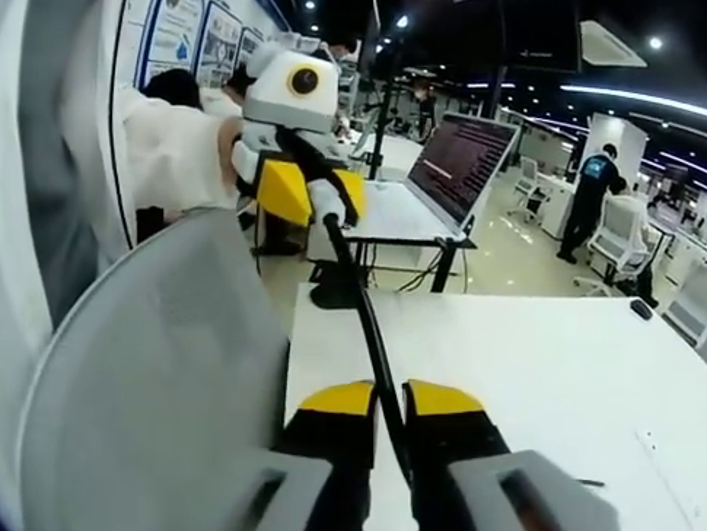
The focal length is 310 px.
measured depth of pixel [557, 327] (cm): 60
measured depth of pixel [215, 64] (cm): 227
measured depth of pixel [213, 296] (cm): 33
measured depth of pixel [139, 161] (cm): 26
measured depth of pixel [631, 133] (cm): 365
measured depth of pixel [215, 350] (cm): 31
